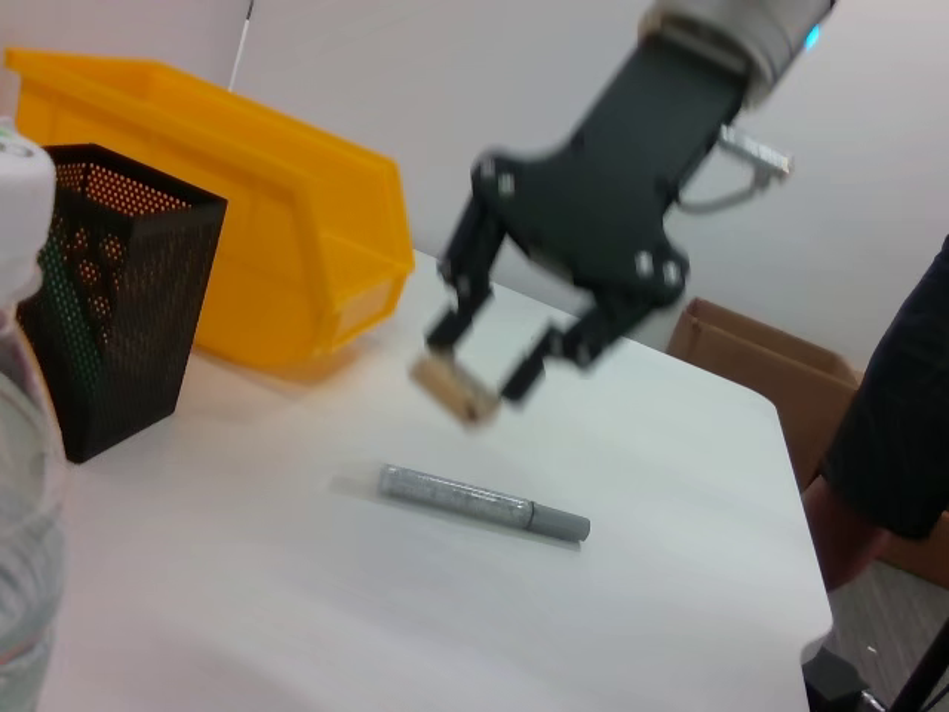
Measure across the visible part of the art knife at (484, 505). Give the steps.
True span ≈ 10.8 cm
Edge pixels: (378, 478), (589, 533)
Apparent span = √((589 - 378)² + (533 - 478)²) = 218 px
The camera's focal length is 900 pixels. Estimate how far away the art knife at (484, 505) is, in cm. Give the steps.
Depth = focal length · true span / apparent span = 900 · 10.8 / 218 = 44.6 cm
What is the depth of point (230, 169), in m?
0.464
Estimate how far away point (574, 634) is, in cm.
38.3
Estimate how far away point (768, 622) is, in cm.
44.9
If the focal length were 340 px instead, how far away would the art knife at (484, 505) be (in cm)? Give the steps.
Depth = focal length · true span / apparent span = 340 · 10.8 / 218 = 16.8 cm
